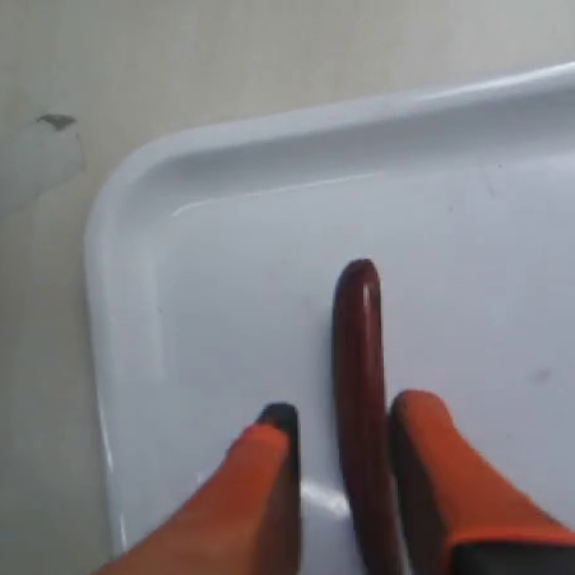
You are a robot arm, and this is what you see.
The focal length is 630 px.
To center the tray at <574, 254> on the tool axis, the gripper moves 0.057 metres to the right and 0.025 metres up.
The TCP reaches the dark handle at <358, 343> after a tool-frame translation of 0.003 metres to the right, 0.009 metres up and 0.029 metres forward.
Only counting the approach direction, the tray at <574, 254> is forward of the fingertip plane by 0.048 metres.
